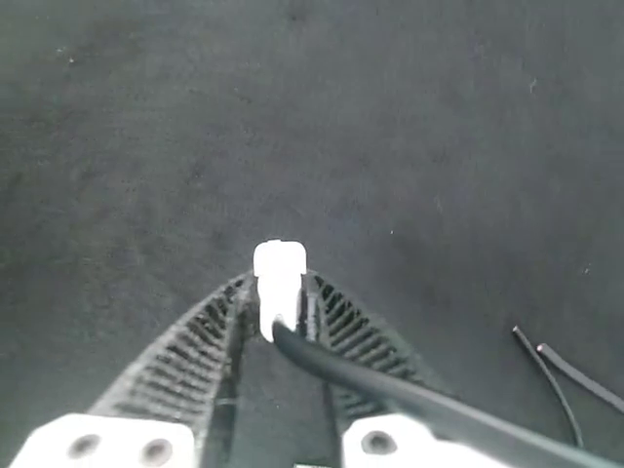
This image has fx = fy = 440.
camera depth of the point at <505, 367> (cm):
22.1
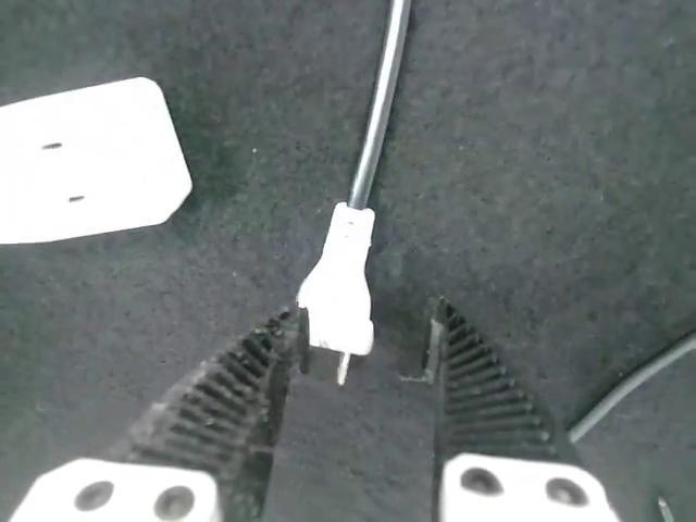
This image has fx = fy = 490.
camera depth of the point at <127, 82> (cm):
11.1
